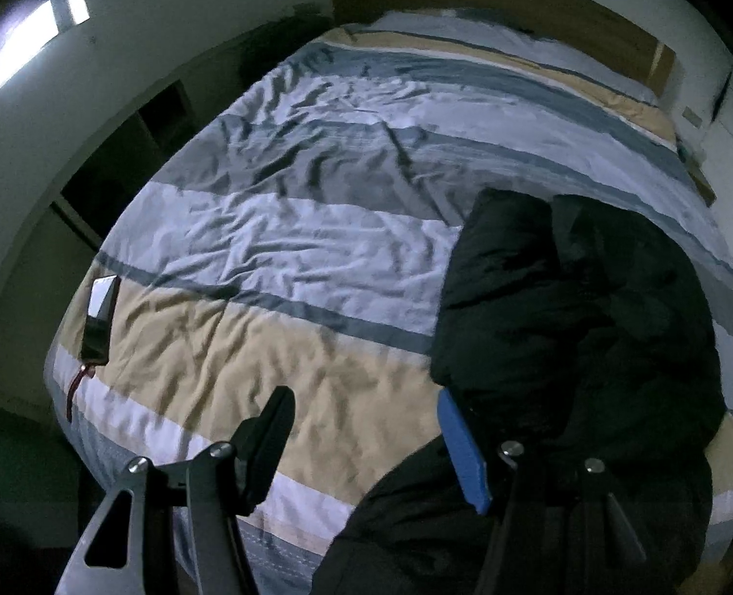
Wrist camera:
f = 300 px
[INFO] farther of the point at (x=320, y=76) and the point at (x=316, y=201): The point at (x=320, y=76).
[INFO] the striped bed at pixel (x=293, y=228) distance from lens: 17.1in.
[INFO] the point at (x=264, y=516) depth: 10.4in.
[INFO] more distant: the point at (x=428, y=318) or the large black padded coat at pixel (x=574, y=316): The point at (x=428, y=318).
